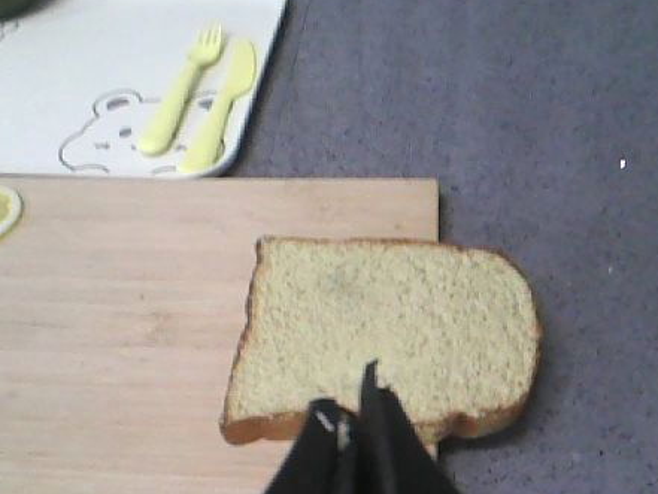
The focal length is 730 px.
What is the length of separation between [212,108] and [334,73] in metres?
0.10

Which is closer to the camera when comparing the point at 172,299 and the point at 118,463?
the point at 118,463

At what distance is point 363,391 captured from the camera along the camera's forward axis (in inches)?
4.46

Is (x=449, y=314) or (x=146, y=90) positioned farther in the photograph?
(x=146, y=90)

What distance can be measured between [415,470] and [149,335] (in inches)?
12.22

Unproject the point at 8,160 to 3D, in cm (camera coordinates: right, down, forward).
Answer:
(-21.9, -5.9, 51.0)

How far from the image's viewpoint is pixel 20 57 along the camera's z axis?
60.1 centimetres

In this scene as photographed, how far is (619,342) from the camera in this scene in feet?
1.21

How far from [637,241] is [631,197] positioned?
0.04 metres

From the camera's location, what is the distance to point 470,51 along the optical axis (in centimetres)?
56.2

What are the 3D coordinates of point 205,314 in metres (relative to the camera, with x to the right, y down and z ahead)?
(-0.065, 0.035, 0.387)

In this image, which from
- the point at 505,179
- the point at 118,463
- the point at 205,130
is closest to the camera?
the point at 118,463

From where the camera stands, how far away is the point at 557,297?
15.43 inches

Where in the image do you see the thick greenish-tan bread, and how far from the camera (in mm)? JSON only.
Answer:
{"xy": [384, 330], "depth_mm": 345}

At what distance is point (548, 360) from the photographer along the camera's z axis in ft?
1.20

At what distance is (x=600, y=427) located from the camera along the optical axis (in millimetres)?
339

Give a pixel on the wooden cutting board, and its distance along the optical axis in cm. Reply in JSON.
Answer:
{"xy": [79, 375], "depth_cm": 36.7}

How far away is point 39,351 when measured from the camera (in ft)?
1.24

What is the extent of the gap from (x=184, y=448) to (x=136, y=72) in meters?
0.34
